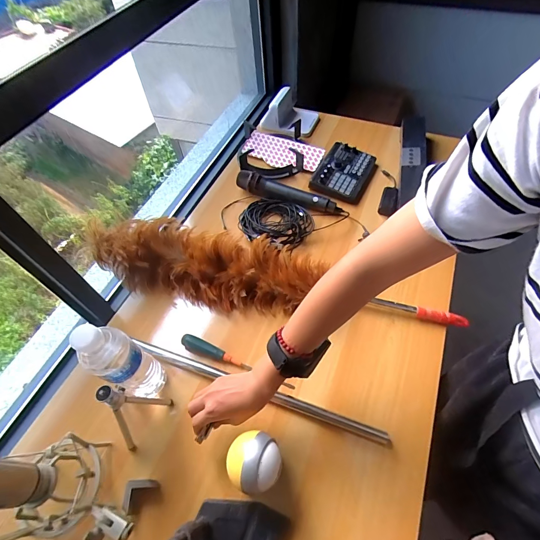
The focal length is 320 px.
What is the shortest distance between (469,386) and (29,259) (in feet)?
2.360

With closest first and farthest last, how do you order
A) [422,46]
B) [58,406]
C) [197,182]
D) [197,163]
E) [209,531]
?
[209,531], [58,406], [197,182], [197,163], [422,46]

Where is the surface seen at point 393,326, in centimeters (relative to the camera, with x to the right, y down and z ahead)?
(23.2, 10.7, 60.2)

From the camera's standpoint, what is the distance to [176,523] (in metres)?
0.453

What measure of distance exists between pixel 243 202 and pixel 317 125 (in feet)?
1.227

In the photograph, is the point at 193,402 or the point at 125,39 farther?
the point at 125,39

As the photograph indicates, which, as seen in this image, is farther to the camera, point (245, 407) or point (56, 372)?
point (56, 372)

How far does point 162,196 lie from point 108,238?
45.1 cm

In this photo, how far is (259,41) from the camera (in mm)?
1140

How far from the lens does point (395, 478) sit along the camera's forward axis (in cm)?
47.2

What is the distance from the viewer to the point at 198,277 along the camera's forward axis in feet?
2.015

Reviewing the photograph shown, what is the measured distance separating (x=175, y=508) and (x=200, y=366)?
20.2cm

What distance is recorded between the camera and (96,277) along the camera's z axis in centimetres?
85.8

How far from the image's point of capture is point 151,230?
0.637m

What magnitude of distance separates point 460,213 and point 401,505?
0.432m

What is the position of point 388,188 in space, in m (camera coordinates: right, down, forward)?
(0.287, -0.197, 0.779)

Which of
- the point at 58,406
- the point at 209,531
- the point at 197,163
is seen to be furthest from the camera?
the point at 197,163

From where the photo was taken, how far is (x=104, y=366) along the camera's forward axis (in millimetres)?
404

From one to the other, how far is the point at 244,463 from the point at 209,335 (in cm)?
24.1

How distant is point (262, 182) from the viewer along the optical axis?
2.544ft

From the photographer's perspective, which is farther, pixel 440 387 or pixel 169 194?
pixel 169 194

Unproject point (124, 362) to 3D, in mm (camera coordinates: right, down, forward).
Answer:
(-190, 121, 418)

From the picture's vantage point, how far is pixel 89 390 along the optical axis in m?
0.539
